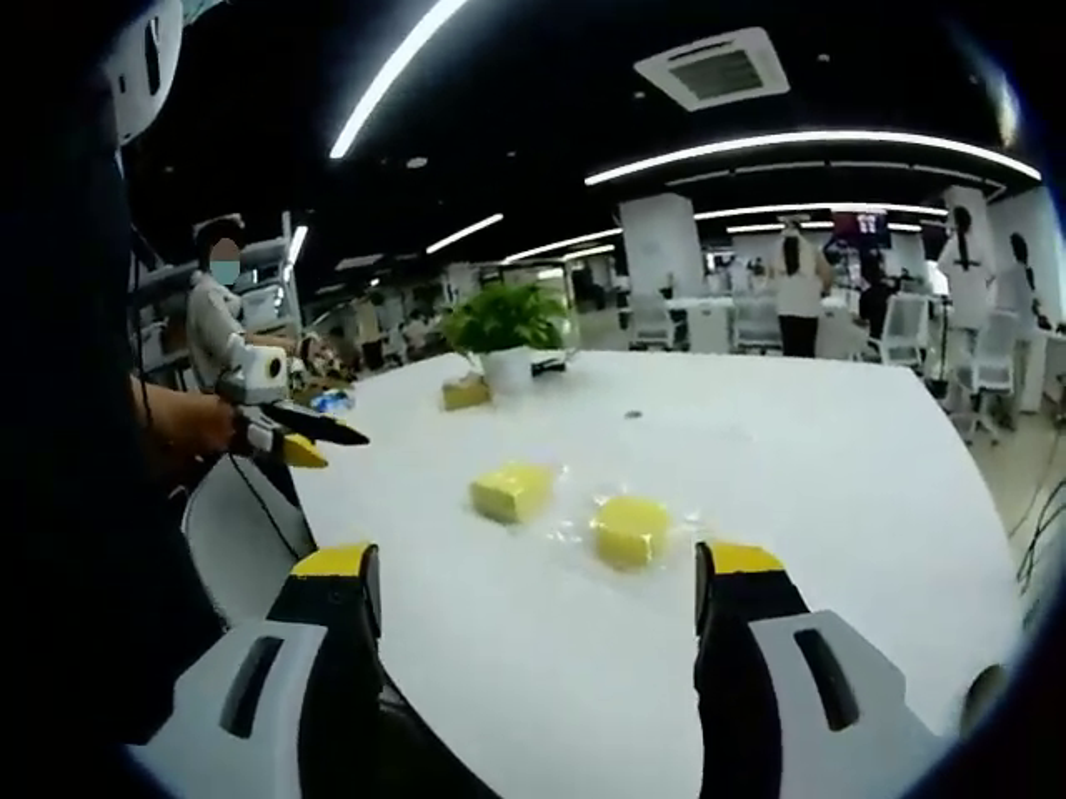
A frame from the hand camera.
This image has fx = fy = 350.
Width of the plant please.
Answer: It measures about 18.0cm.
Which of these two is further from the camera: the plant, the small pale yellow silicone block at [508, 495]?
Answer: Farther: the plant
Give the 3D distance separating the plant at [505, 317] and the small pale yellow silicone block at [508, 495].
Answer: The distance is about 61.9cm.
